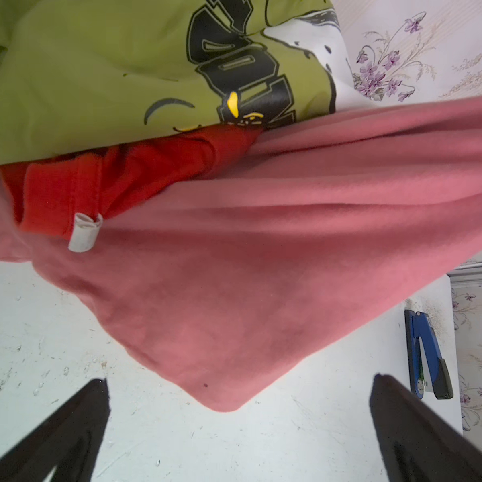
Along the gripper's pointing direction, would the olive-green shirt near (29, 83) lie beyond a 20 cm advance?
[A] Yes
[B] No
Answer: B
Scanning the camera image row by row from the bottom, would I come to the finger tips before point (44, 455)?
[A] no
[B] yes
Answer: A
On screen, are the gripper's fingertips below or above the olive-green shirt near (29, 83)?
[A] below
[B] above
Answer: A
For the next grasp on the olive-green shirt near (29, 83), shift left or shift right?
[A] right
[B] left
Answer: B
